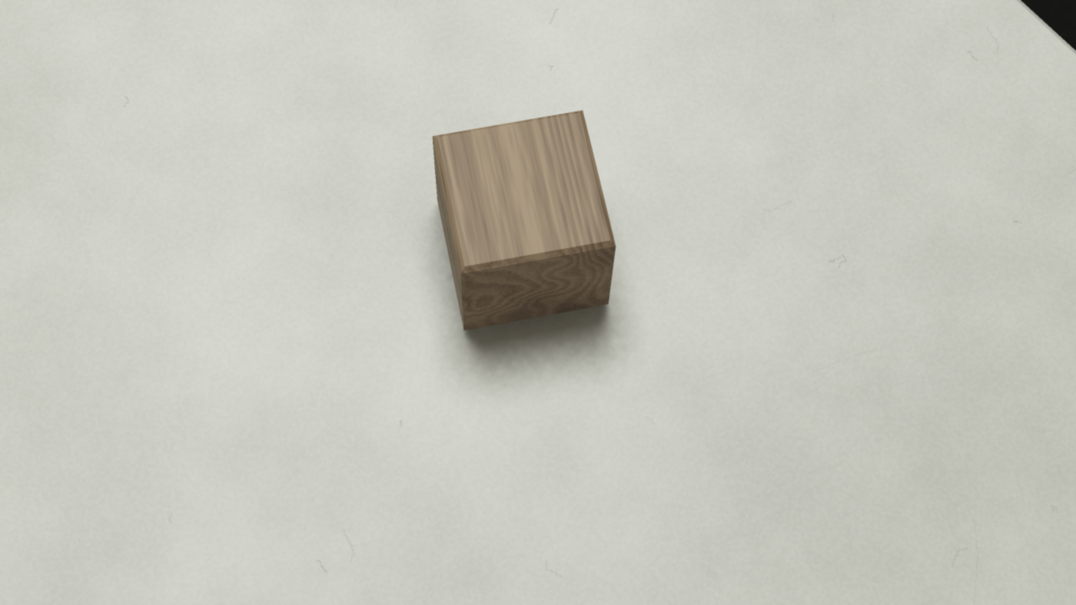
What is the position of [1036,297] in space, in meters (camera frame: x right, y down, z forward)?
(0.101, -0.001, 0.375)

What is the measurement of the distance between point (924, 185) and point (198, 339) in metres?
0.152

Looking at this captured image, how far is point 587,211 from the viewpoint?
34.8cm

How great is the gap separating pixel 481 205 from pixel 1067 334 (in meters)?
0.122

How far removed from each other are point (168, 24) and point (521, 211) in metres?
0.100

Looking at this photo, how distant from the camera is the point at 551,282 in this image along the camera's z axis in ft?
1.166

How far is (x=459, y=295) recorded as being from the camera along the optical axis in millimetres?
362

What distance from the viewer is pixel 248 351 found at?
367 mm

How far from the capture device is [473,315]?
0.362 m

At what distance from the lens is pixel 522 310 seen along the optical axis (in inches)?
14.38

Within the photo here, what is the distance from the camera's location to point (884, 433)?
36.3 cm

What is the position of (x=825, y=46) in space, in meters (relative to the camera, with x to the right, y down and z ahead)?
(0.062, -0.055, 0.397)

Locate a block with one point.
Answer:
(523, 219)

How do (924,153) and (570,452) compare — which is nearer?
(570,452)

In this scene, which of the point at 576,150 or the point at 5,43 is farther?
the point at 5,43

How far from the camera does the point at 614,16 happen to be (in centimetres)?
39.9

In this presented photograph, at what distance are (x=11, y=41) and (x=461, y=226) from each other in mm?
117

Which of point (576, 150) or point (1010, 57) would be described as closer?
point (576, 150)
